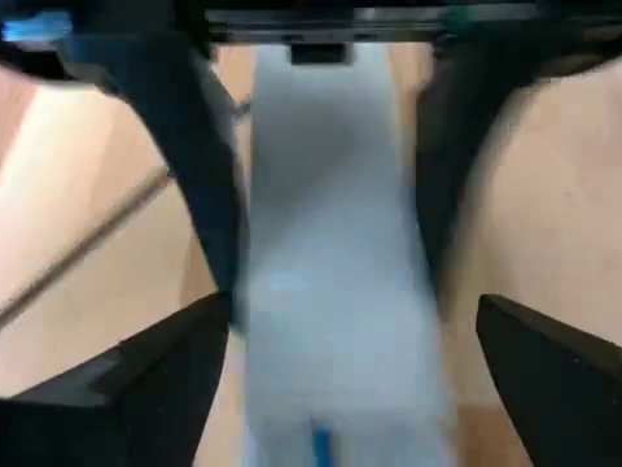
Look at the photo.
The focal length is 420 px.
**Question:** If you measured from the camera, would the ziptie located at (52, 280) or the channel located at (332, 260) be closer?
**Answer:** That's the channel.

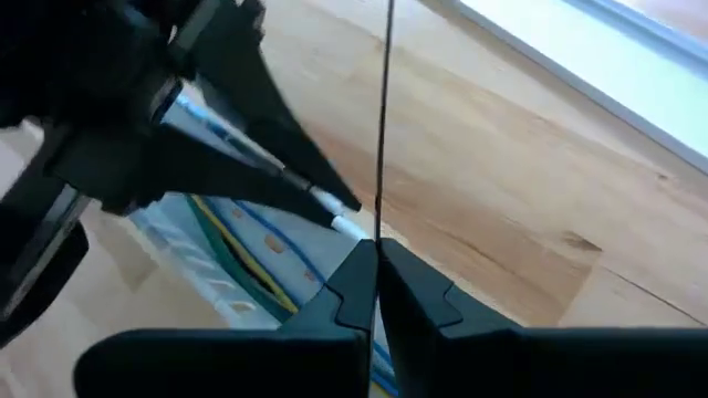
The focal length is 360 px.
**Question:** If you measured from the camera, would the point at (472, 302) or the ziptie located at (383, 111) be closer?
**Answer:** That's the point at (472, 302).

